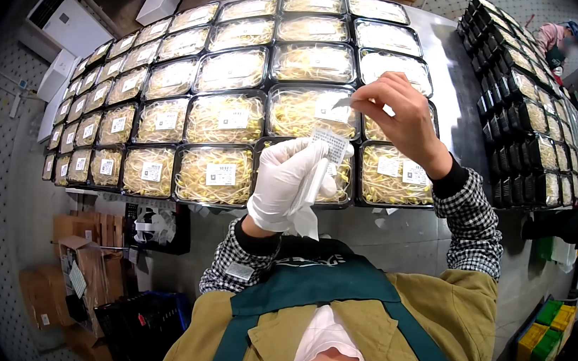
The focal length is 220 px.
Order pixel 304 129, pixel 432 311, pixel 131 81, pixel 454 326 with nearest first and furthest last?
pixel 454 326 < pixel 432 311 < pixel 304 129 < pixel 131 81

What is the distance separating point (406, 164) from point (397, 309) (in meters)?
0.259

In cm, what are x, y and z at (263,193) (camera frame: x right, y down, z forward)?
(-2.7, 1.3, 22.9)

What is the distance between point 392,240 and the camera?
1412 millimetres

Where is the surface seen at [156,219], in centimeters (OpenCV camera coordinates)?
(-108.6, 30.7, 153.6)

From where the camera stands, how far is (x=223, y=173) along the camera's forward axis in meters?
0.401

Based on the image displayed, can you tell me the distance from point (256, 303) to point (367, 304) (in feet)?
0.460

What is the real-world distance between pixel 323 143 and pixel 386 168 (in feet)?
0.683

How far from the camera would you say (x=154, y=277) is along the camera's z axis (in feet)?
4.821

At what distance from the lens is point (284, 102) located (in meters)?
0.417

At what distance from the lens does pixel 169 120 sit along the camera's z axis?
0.446 metres

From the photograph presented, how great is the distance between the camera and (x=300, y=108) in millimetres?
410

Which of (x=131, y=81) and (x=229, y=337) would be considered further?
(x=131, y=81)

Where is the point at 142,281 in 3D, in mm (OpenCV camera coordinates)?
(-1344, 889, 1491)

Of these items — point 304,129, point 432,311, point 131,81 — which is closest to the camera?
point 432,311

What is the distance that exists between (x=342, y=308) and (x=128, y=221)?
1898 mm

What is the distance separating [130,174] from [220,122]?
0.876 feet

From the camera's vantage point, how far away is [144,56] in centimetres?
49.9

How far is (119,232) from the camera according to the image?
4.765 ft

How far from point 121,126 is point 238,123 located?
0.359 meters

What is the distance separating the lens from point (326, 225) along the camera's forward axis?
1.496 meters

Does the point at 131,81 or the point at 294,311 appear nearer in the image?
the point at 294,311

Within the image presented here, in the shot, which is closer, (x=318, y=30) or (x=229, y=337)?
(x=229, y=337)
